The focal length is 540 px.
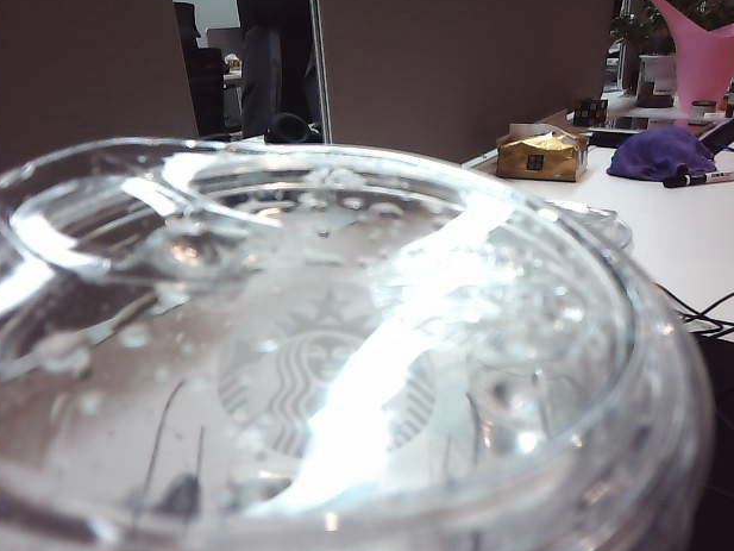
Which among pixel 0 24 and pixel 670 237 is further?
pixel 670 237

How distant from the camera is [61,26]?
1.347ft

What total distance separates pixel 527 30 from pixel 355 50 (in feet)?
1.598

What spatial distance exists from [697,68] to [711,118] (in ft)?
0.470

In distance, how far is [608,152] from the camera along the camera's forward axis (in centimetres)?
103.3

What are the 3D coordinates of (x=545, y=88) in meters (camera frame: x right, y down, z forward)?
(0.371, -0.389, 1.126)

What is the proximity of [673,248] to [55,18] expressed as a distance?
2.059 feet

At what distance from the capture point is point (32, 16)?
0.393 meters

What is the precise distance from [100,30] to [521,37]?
0.785 meters

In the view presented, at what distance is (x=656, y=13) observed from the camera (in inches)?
52.85

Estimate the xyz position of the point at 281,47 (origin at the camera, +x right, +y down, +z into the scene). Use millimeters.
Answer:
(-243, -650, 1548)

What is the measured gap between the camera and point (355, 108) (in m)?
0.697

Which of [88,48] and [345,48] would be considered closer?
[88,48]

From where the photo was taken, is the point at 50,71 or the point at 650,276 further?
the point at 650,276

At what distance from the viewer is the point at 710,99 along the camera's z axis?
4.021 feet

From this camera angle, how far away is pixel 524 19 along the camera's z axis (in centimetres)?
98.5

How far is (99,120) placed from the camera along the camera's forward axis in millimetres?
450

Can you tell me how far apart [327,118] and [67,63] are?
0.310 metres

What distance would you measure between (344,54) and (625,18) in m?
1.128

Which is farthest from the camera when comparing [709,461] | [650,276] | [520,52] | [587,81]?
[587,81]

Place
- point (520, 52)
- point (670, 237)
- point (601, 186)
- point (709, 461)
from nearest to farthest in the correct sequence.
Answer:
point (709, 461), point (670, 237), point (601, 186), point (520, 52)

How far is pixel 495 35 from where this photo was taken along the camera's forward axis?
91.9 cm

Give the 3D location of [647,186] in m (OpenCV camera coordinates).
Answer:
(0.427, -0.136, 0.821)
